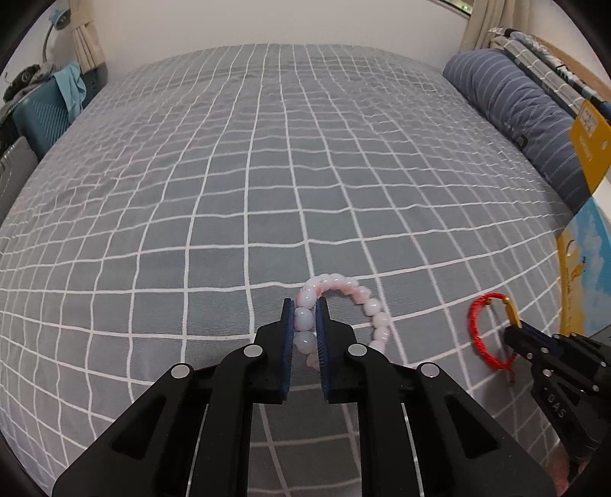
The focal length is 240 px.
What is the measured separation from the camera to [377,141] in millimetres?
317

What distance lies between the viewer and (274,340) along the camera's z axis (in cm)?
7.8

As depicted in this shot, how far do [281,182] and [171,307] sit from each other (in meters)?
0.161

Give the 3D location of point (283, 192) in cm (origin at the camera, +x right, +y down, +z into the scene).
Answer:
(-2.1, -5.9, 22.9)

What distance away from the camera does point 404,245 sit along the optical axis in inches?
7.72

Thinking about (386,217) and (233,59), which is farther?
(233,59)

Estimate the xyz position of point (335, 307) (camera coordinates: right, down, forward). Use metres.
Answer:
(0.022, 0.040, 0.160)

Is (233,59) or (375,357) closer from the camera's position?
(375,357)

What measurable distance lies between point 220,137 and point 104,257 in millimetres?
229

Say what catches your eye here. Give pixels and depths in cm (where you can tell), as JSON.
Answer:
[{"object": "pink bead bracelet", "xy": [367, 306]}, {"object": "teal case", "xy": [38, 115]}, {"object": "bed", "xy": [267, 172], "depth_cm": 24.8}, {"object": "striped blue pillow", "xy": [527, 111]}]

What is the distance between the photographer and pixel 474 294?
0.167 meters

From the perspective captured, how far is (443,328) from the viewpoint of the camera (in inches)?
5.93

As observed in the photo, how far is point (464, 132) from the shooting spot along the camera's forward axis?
419 millimetres

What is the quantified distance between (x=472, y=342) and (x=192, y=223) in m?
0.263

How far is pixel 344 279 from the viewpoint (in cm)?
16.7

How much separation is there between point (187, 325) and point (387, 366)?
0.137 metres

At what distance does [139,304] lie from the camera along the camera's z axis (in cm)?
14.9

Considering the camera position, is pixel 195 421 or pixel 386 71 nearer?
pixel 195 421
